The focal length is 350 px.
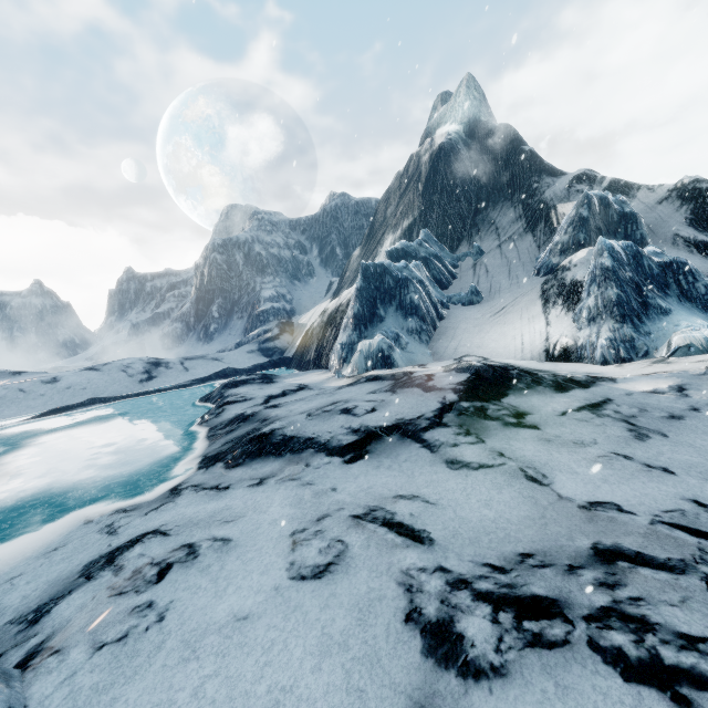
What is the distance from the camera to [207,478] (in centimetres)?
873

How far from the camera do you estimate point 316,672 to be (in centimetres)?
317

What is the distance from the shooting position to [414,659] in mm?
3072

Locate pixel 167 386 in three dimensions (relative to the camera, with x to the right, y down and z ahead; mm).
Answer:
(-15641, 2738, 29703)

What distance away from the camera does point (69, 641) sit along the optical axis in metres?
3.81

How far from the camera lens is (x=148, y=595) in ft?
14.2

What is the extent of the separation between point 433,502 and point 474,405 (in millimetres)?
4368

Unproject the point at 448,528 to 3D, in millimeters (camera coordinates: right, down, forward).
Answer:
(1344, 2476, 5031)

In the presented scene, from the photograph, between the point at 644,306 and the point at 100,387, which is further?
the point at 100,387

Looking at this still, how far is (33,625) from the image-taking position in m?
4.28

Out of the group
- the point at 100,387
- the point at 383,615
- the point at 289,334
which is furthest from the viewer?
the point at 289,334

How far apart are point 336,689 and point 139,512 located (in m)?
6.06

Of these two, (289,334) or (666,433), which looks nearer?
(666,433)

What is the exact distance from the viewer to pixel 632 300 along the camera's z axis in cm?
1652

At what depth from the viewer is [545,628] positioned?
120 inches

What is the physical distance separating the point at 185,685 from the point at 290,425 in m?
7.24

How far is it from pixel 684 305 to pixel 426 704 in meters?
20.3

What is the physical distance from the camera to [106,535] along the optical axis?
6496 millimetres

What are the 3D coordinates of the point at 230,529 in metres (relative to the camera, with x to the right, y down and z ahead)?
(-2.01, 2.86, 5.77)

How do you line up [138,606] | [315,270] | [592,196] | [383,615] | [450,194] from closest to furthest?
1. [383,615]
2. [138,606]
3. [592,196]
4. [450,194]
5. [315,270]

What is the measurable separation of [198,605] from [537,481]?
5.30 m

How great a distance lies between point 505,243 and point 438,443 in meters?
30.0
